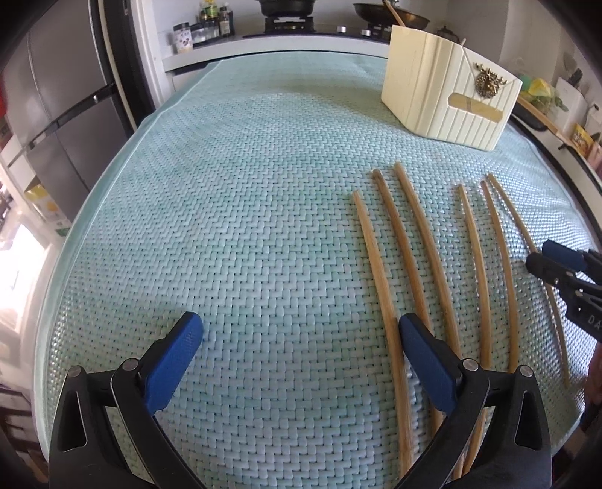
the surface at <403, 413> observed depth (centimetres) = 8
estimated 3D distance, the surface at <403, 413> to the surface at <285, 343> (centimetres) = 7
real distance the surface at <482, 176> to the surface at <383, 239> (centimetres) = 17
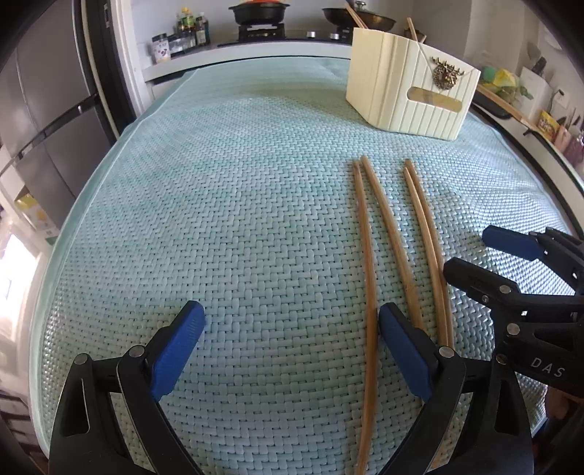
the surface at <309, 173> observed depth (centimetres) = 18
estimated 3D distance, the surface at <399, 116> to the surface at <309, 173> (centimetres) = 15
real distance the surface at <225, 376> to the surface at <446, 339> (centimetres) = 12
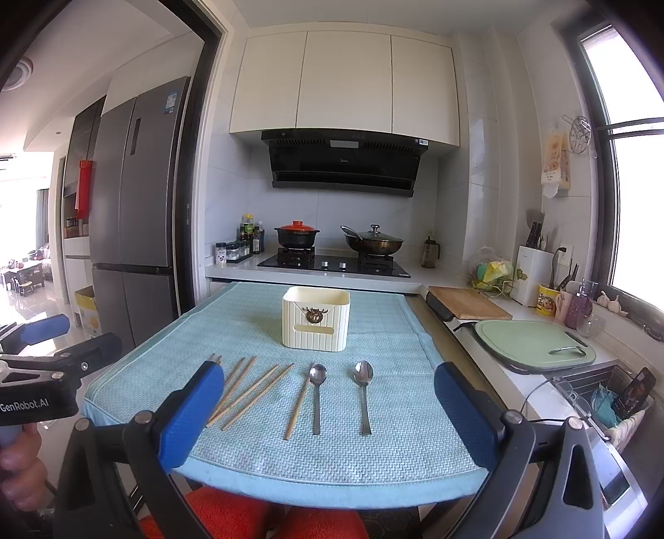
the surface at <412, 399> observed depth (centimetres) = 44
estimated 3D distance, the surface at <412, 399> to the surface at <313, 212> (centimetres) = 138
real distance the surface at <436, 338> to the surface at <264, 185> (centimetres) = 142
